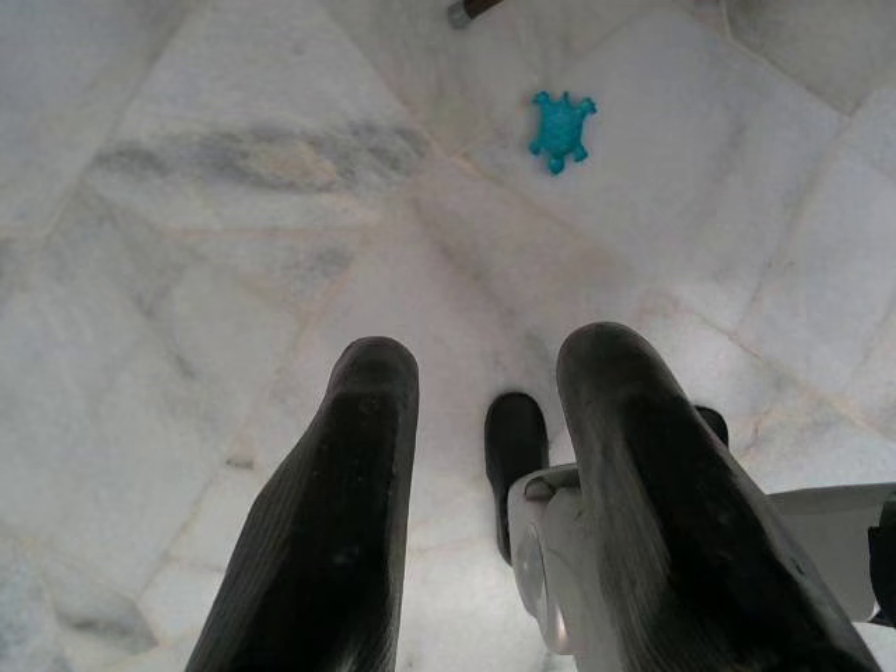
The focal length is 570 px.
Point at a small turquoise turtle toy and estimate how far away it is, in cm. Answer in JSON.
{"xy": [560, 125], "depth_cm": 63.3}
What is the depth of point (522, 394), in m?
0.64
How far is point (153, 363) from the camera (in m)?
0.65
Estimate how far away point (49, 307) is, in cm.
65.2
